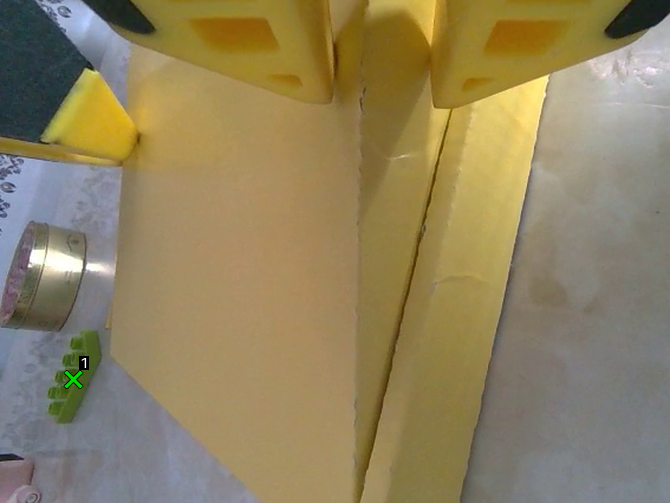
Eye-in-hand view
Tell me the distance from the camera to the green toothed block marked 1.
13.0 in
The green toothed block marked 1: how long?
2.8 in
